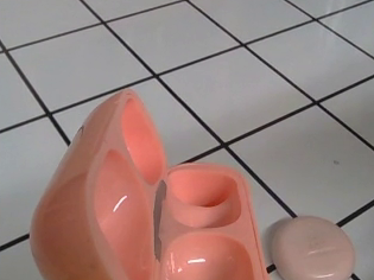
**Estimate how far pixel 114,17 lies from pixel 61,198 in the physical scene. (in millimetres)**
443 mm.

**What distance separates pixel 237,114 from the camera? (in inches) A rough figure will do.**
15 in.

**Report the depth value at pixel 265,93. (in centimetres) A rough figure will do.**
41 cm.

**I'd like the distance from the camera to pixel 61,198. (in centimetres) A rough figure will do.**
6 cm.

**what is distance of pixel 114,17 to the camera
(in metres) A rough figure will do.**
0.48 m.

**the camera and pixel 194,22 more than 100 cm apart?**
No.

